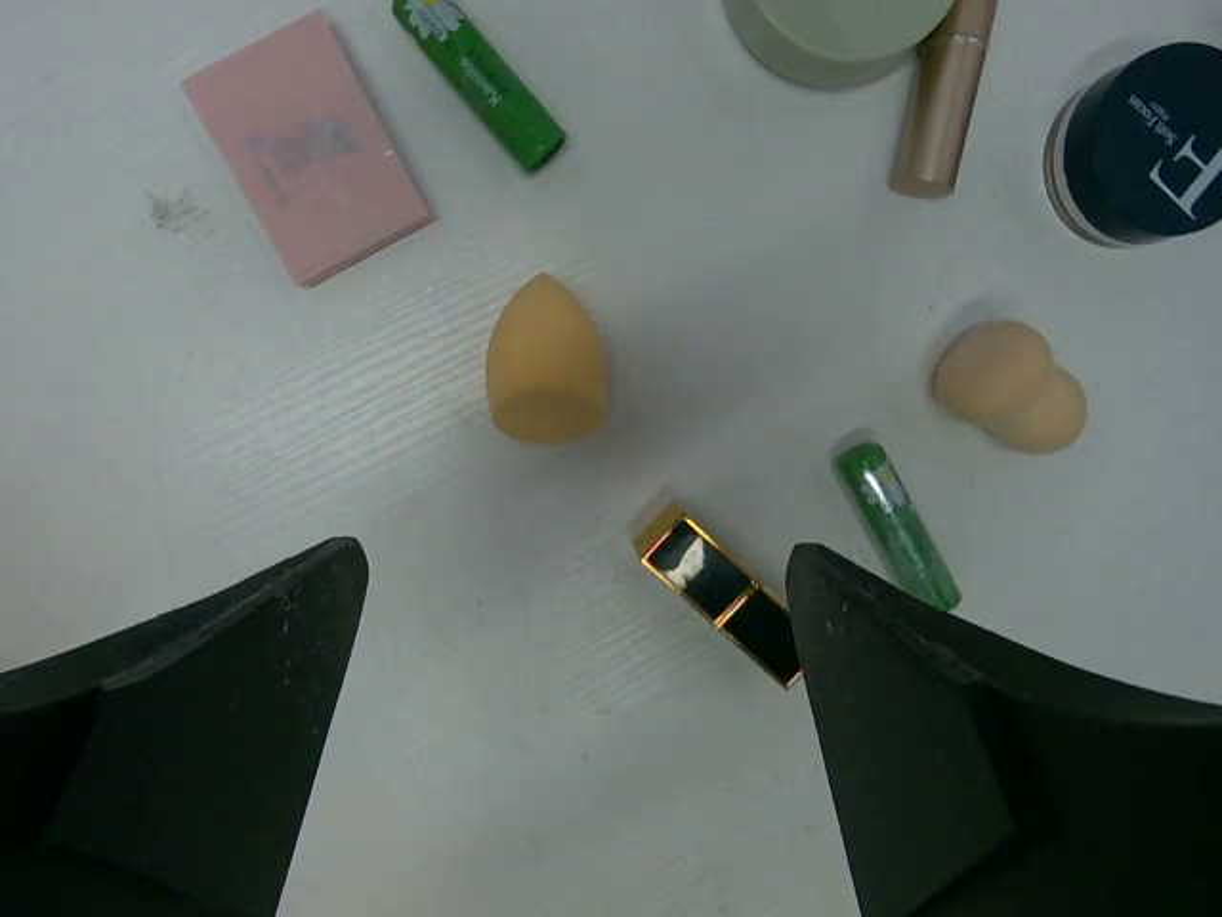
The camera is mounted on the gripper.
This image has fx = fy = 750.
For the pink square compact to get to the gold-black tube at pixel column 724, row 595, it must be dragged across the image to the right.
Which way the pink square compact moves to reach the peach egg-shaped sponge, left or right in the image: right.
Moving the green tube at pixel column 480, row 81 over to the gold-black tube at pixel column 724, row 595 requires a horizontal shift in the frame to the right.
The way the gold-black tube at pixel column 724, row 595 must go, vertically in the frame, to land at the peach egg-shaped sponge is up.
